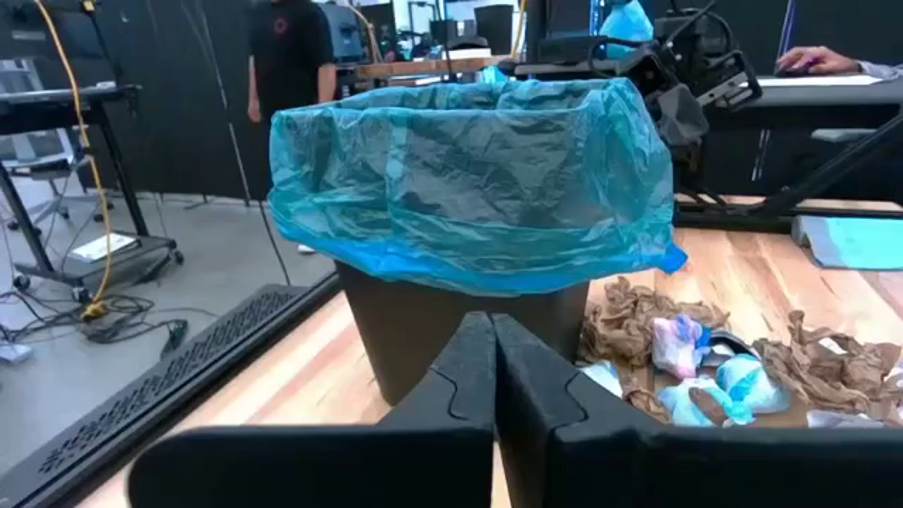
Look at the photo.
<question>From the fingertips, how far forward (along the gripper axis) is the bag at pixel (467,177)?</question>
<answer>116 mm.</answer>
